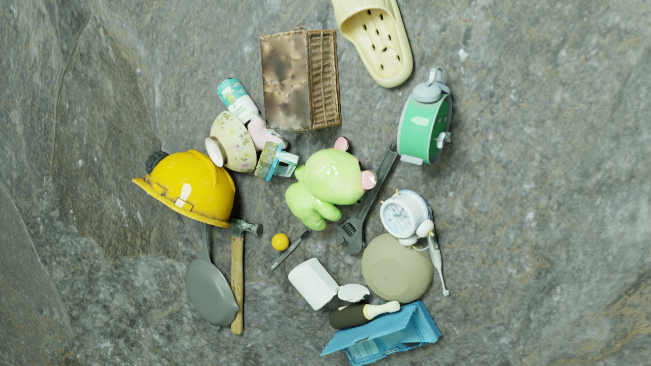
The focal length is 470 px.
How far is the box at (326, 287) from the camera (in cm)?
102.3
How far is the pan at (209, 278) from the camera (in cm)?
120.4
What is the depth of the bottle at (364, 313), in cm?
99.8
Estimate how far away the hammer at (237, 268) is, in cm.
118.0
